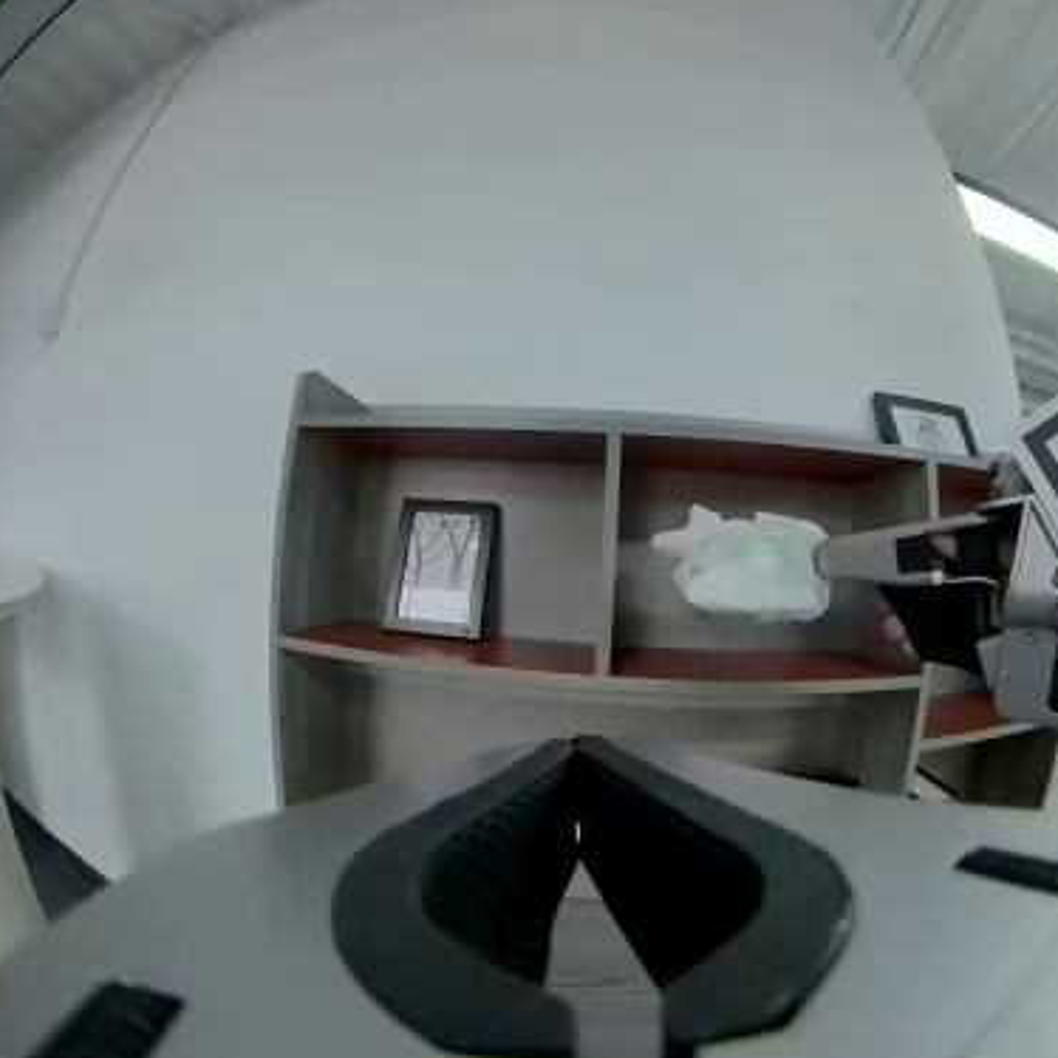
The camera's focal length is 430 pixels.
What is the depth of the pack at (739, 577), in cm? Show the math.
True size ≈ 6.2 cm
Endpoints: (736, 614), (746, 519)
Apparent size = √((746 - 736)² + (614 - 519)²) = 96 px
Depth = focal length · true size / apparent size = 430 · 6.2 / 96 = 27.8 cm
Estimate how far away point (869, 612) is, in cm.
41.3
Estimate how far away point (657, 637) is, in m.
0.461
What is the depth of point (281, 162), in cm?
57.6
